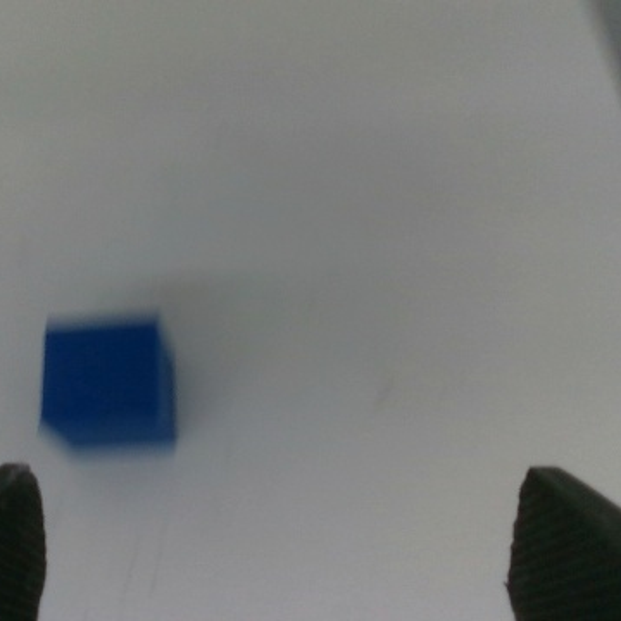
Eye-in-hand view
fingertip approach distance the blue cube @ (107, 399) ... 19 centimetres
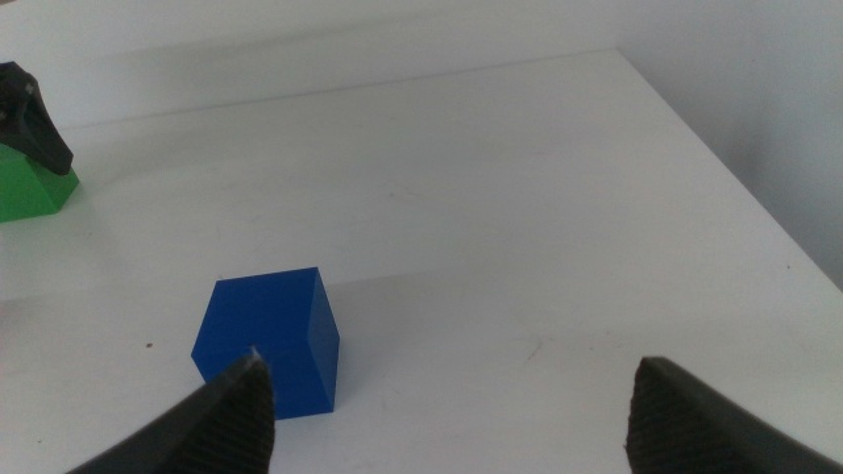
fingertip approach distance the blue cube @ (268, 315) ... 13 centimetres
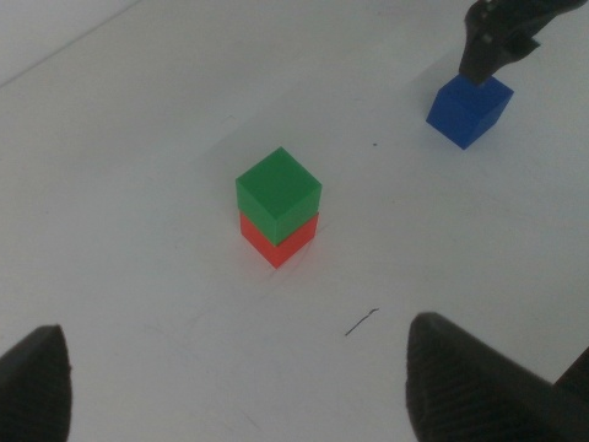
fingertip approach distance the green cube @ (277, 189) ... 31 centimetres
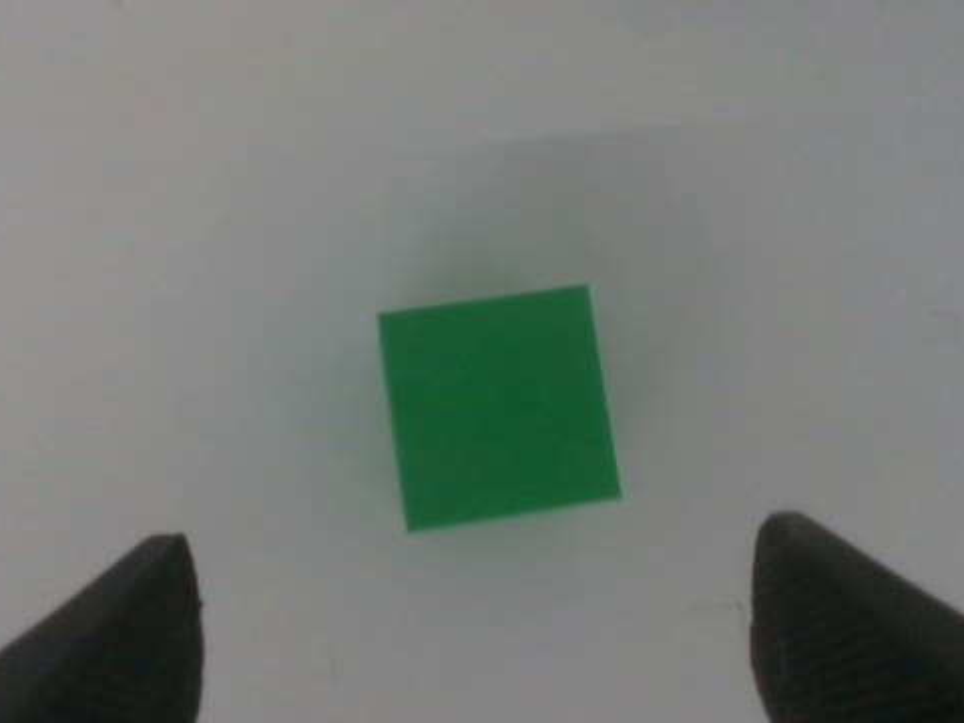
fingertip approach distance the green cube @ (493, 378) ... 9 centimetres
